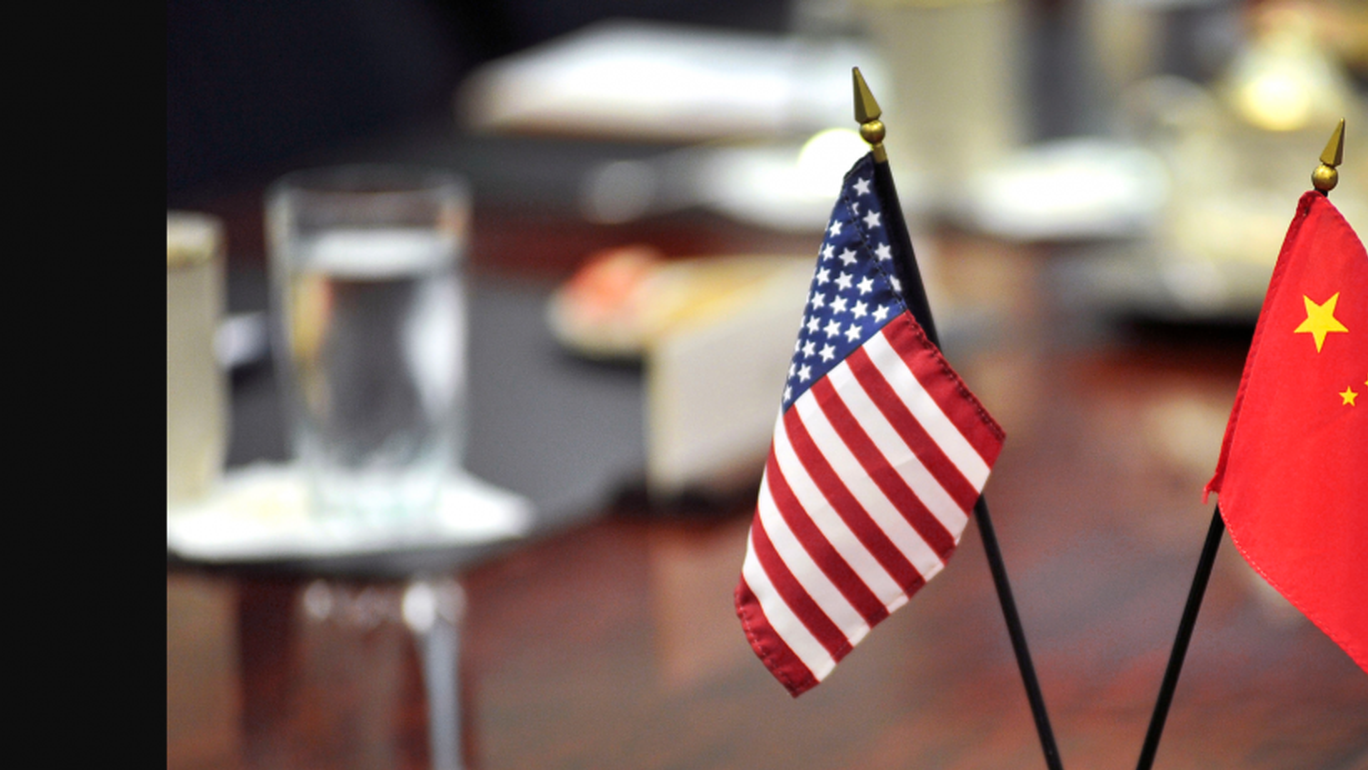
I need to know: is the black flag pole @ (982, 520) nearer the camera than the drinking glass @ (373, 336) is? yes
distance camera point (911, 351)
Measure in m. 1.08
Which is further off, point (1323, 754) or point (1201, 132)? point (1201, 132)
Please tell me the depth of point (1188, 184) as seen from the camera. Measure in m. 1.92
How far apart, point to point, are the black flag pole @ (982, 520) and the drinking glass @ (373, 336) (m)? 0.50
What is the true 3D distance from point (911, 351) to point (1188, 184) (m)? 0.86
